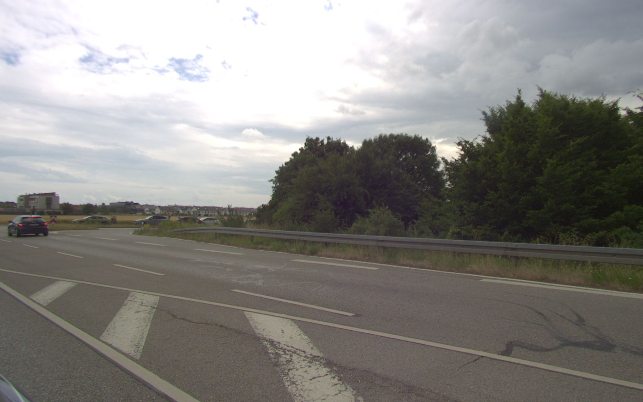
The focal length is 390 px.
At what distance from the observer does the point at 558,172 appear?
42.8ft

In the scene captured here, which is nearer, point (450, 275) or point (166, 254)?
point (450, 275)

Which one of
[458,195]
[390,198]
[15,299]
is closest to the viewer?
[15,299]

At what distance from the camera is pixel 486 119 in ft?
56.8

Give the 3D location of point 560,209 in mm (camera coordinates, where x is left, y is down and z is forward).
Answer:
(-8352, 288, 13438)

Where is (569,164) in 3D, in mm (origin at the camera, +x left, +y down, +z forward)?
(-8455, -1197, 13106)

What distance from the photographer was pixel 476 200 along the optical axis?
1759 centimetres

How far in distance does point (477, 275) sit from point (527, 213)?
7.42m

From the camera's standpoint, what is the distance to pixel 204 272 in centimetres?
996

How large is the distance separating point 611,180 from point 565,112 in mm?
2914

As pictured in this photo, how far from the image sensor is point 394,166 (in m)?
32.9

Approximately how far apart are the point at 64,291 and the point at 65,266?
183 inches

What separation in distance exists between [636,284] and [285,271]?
24.0 feet

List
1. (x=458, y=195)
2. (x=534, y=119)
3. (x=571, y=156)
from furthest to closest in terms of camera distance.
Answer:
(x=458, y=195) → (x=534, y=119) → (x=571, y=156)

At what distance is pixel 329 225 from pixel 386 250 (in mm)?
6456

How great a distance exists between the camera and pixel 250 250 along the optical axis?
16.4m

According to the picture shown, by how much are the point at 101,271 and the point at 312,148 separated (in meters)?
29.9

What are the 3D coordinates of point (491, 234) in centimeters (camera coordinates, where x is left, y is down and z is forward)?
(-633, 121, 1438)

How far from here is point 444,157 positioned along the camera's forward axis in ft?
60.2

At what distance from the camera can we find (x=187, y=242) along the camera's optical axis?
2089 cm

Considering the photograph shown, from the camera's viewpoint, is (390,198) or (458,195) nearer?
(458,195)

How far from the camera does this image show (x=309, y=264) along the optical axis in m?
11.2

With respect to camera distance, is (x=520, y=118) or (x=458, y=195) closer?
(x=520, y=118)
